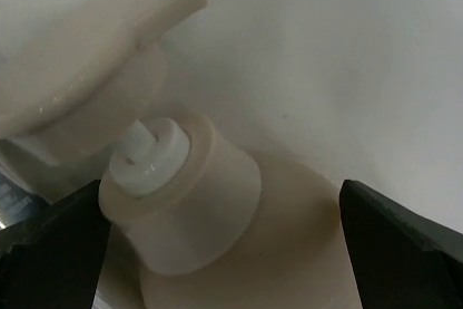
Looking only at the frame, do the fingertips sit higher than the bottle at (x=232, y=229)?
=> yes
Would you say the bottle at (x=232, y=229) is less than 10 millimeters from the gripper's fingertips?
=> no
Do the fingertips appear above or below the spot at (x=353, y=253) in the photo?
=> above
